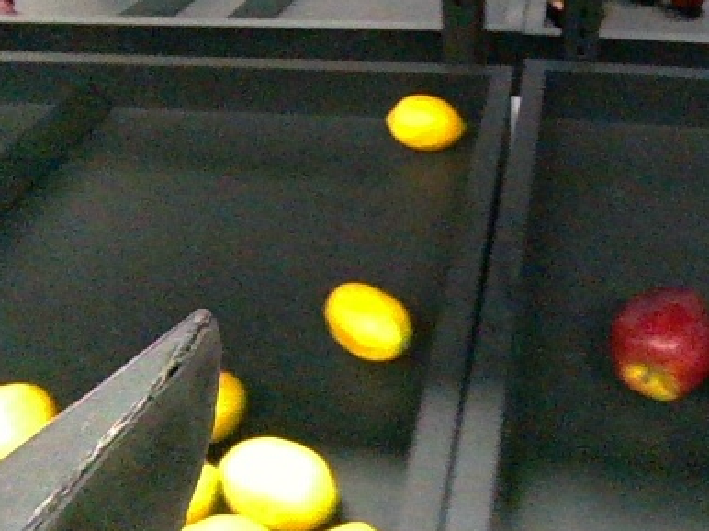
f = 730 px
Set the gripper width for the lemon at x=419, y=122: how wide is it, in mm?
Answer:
Close to 83 mm.
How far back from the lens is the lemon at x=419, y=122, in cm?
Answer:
Around 88.5 cm.
